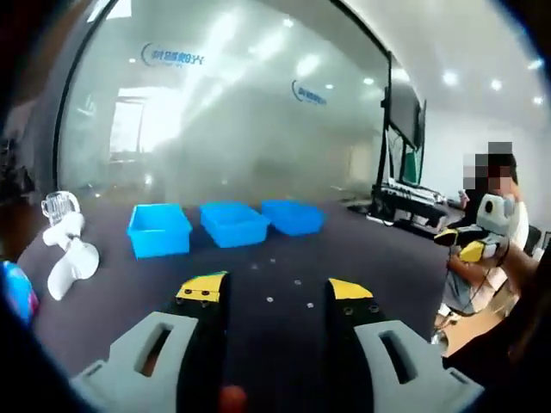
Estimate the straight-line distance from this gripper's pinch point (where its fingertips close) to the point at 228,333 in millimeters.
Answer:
113

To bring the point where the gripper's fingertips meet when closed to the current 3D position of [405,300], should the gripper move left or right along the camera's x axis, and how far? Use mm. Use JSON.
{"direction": "right", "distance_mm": 211}

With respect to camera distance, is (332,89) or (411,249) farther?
(332,89)

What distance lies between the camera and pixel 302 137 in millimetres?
815

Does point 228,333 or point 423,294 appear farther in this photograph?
point 423,294

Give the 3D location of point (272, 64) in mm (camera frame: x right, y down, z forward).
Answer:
(-34, -572, 614)

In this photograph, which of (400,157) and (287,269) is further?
(400,157)

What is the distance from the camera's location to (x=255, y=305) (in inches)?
8.22

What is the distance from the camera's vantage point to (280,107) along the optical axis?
69.9cm

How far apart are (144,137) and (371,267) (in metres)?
0.728

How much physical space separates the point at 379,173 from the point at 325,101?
1.603 feet

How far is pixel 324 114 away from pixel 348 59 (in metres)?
0.508

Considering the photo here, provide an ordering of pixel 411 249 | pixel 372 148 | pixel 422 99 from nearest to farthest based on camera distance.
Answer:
pixel 411 249, pixel 372 148, pixel 422 99

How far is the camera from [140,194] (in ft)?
1.587

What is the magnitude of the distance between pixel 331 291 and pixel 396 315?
20.7 cm

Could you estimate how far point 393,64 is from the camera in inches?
20.86

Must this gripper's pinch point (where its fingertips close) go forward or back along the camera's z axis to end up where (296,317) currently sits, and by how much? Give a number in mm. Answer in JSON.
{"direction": "forward", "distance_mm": 72}

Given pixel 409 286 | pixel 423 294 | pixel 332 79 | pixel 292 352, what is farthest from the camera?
pixel 332 79

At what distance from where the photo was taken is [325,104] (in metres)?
0.844

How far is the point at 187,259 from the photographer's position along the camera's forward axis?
0.278 m

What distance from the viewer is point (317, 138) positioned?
87.3 cm

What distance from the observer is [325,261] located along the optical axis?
13.65 inches

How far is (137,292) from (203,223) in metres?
0.262

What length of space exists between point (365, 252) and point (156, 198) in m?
0.654

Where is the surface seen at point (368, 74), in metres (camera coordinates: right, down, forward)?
(0.655, -0.942, 1.015)

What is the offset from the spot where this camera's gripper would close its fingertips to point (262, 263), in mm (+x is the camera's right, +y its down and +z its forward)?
(-30, 63, 188)

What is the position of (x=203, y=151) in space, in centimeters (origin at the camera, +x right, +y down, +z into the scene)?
(-26.6, -16.7, 57.9)
